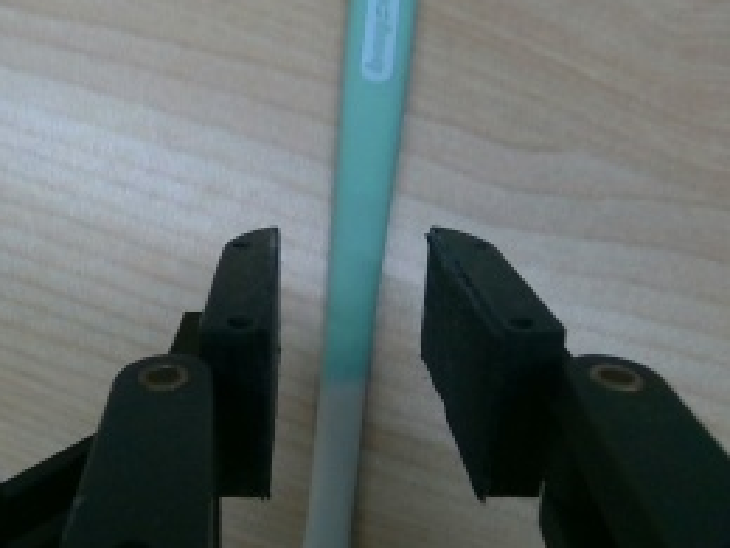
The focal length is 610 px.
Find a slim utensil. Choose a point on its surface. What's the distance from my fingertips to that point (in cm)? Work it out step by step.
Where the fingertips would meet: at (350, 274), depth ≈ 11.2 cm
Slim utensil: at (369, 170), depth ≈ 13.3 cm
Ahead = object depth - fingertip depth = 13.3 - 11.2 = 2.1 cm
Right of the fingertips ≈ 0.6 cm
Down from the fingertips ≈ -2.1 cm
Distance = sqrt(ahead^2 + right^2 + down^2) = sqrt(2.1^2 + 0.6^2 + (-2.1)^2) = 3.0 cm
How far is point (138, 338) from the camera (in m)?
0.13
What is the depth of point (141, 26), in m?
0.14
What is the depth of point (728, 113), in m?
0.14
